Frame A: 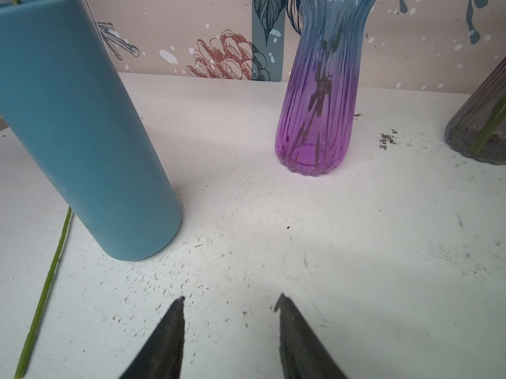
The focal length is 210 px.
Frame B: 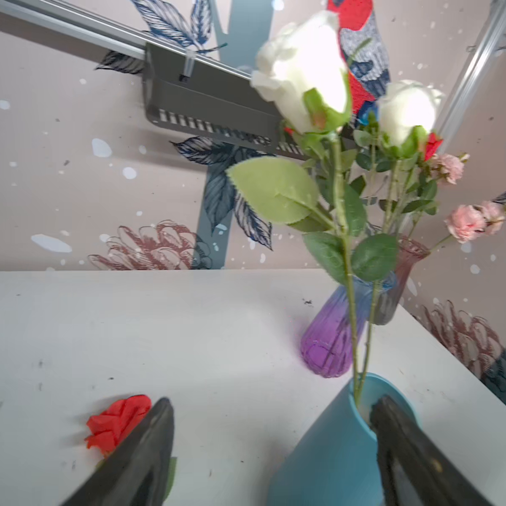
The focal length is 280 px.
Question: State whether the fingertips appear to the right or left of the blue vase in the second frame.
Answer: Left.

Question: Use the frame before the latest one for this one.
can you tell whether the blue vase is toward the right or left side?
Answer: Left.

